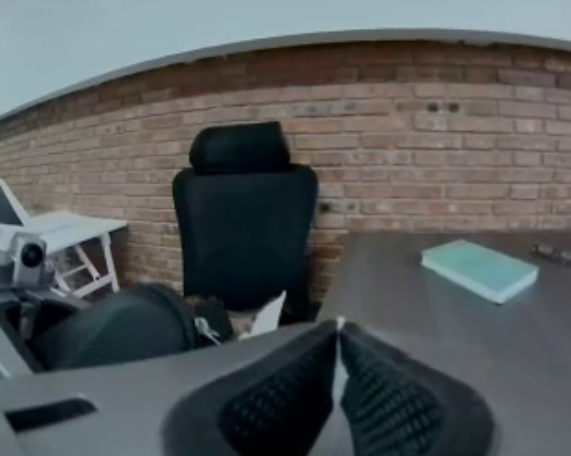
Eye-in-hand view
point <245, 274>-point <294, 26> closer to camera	point <294, 26>
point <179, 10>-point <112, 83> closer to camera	point <179, 10>
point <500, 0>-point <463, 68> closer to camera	point <500, 0>
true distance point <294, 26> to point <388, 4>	296 mm
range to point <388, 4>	606 mm
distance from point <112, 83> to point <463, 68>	1514 mm
